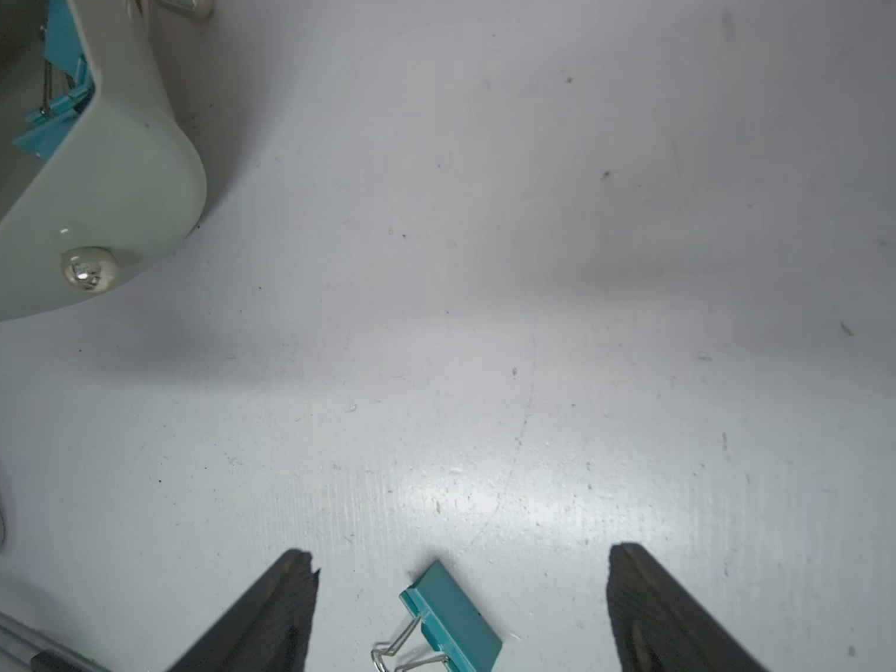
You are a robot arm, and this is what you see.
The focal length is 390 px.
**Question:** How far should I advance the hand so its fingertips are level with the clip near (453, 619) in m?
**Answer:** Around 0.048m

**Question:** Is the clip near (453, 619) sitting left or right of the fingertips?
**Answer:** Right

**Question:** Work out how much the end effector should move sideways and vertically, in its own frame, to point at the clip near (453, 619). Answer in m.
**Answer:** Right: 0.010m, then down: 0.109m

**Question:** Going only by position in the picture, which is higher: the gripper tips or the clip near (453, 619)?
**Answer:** The gripper tips

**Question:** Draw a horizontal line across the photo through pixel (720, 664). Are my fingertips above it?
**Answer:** Yes

